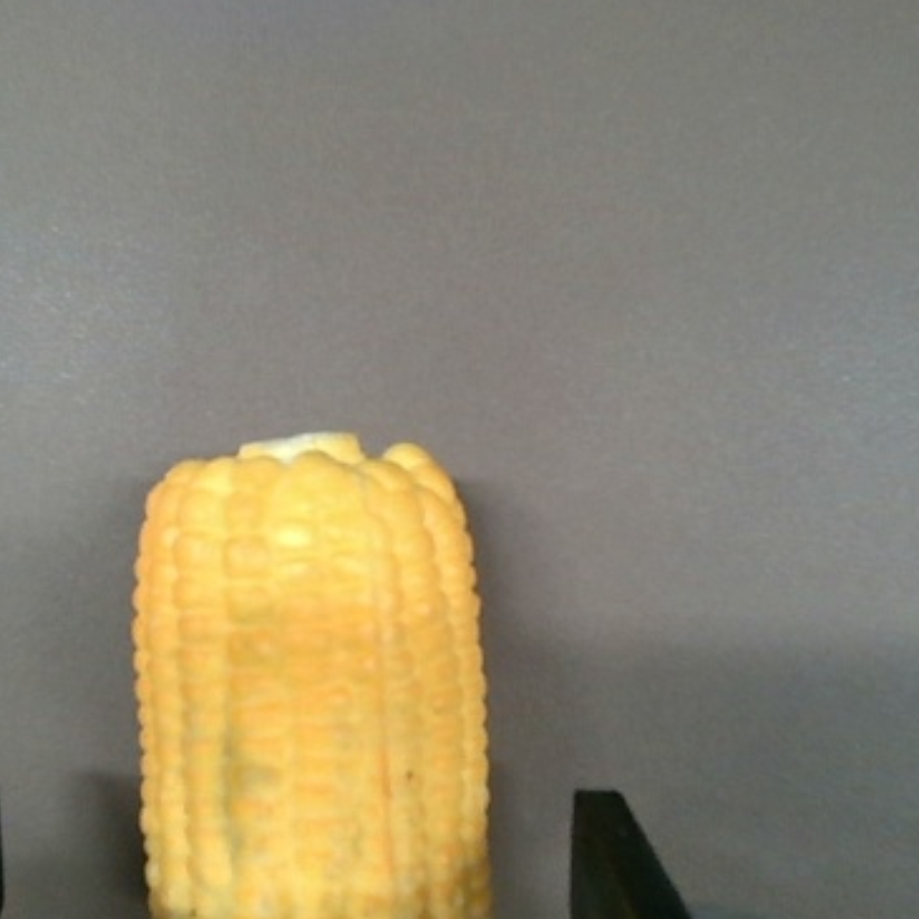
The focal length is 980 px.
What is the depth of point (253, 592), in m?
0.130
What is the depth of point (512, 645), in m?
0.169
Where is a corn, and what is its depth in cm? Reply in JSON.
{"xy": [310, 686], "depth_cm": 12.8}
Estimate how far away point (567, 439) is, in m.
0.170
